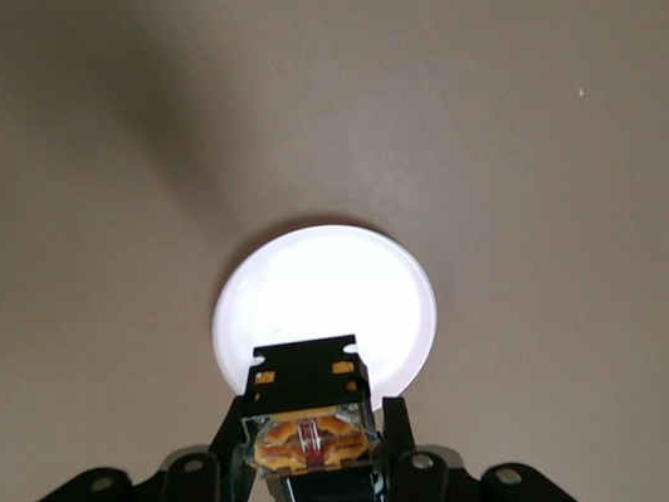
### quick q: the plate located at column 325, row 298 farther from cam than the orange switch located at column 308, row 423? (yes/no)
yes

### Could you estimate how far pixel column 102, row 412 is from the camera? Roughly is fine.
approximately 42 cm

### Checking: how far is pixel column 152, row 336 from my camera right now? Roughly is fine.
approximately 41 cm

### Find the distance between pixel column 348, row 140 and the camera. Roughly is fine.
approximately 38 cm

